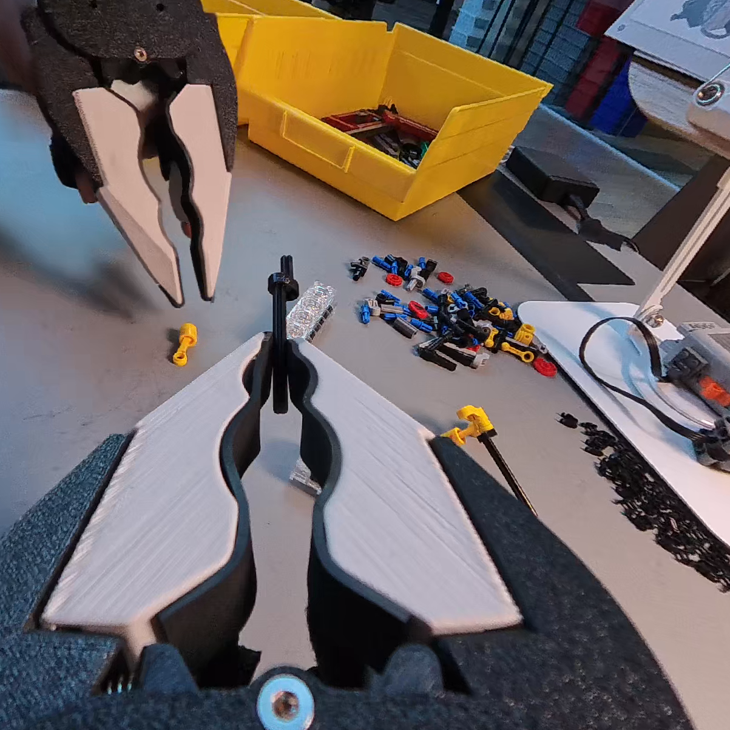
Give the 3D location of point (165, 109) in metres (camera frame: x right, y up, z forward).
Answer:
(-0.099, 0.122, 0.228)

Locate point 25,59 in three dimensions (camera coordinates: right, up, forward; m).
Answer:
(-0.177, 0.157, 0.233)

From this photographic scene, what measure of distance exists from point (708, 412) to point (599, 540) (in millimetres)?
159

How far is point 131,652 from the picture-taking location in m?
0.055

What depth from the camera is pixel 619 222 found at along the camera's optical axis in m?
2.946

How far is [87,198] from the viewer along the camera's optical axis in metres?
0.234

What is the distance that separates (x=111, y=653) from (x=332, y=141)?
0.453 metres

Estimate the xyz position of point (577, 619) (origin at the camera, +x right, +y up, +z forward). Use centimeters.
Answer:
(2.7, -3.4, 6.8)

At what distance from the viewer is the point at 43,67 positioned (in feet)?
0.638

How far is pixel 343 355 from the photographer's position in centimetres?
30.5

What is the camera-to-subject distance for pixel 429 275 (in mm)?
406

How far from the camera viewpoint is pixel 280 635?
6.78 inches

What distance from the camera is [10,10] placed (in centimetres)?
22.1

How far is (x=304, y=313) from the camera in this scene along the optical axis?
29.2 centimetres
